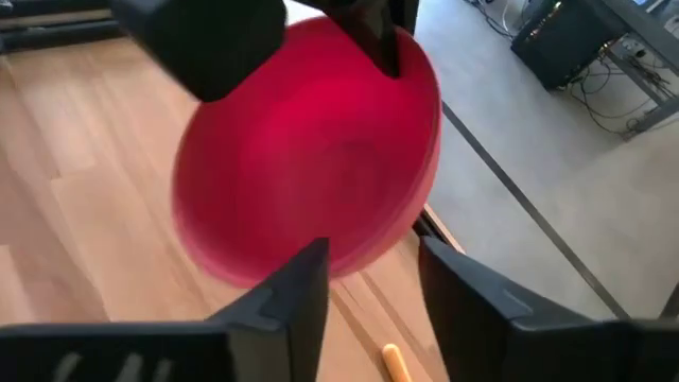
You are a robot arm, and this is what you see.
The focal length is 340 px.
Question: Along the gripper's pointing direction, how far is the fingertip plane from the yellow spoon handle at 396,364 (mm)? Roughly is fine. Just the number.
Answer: 168

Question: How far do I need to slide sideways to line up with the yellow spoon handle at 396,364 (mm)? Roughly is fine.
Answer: 41 to the right

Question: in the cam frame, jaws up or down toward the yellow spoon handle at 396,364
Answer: down

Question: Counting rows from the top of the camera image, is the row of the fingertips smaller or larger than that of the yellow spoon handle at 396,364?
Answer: smaller

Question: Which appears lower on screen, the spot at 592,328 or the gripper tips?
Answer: the spot at 592,328

